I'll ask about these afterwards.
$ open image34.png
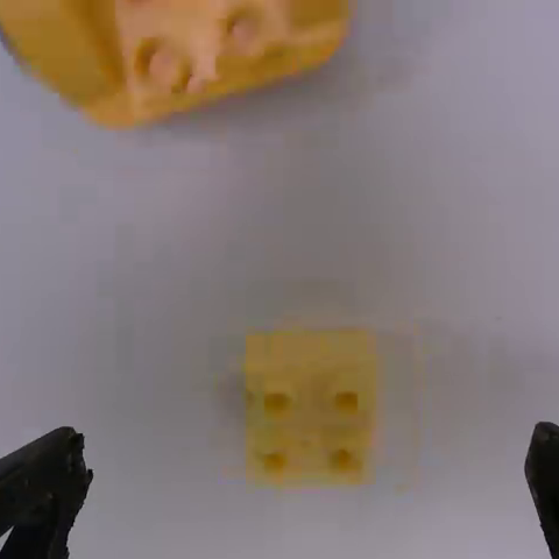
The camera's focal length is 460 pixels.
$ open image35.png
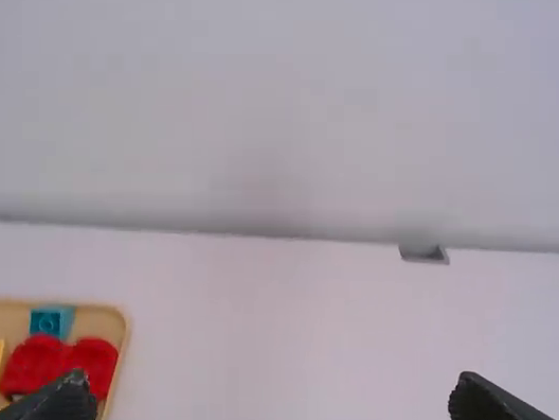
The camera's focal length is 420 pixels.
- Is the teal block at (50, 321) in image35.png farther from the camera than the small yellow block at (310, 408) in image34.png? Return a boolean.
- True
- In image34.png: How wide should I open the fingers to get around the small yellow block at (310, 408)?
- 1 in
